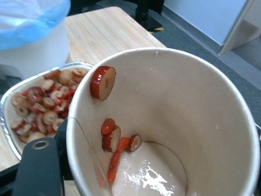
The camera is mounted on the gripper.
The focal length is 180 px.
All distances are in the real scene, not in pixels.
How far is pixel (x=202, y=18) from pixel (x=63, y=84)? About 63.2 inches
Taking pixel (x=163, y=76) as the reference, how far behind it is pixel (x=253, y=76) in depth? About 49.0 inches
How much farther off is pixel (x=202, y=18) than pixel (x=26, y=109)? About 50.9 inches
